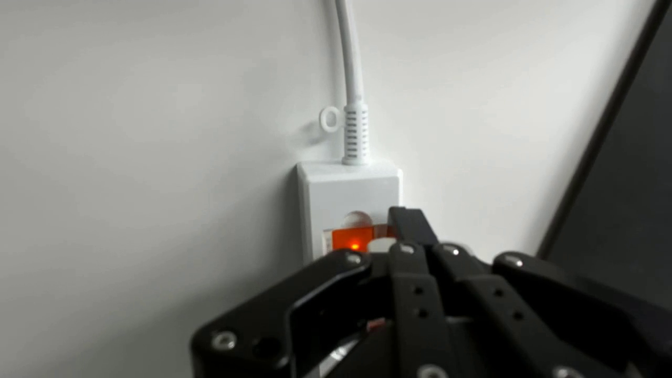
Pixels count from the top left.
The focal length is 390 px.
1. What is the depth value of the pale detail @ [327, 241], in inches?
7.1 inches
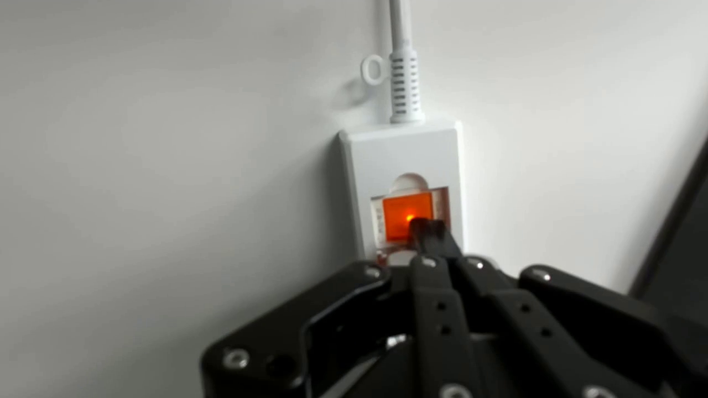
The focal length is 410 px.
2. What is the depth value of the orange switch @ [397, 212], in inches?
7.0 inches
